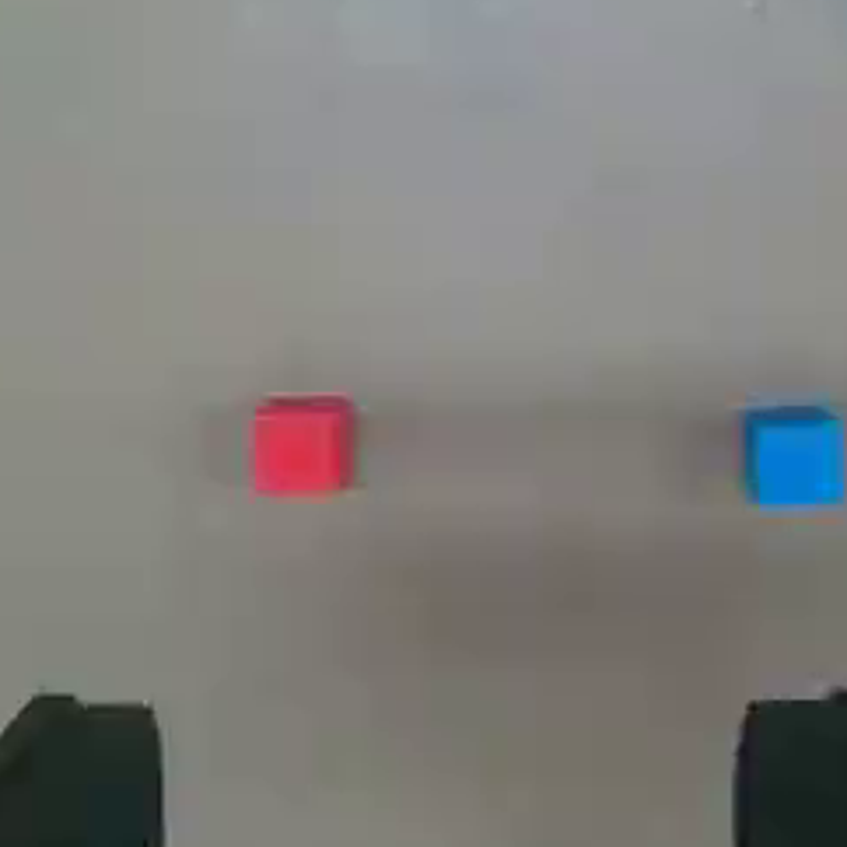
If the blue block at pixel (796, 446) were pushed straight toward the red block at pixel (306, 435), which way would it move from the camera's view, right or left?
Left

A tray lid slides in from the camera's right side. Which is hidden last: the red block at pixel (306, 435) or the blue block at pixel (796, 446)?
The red block

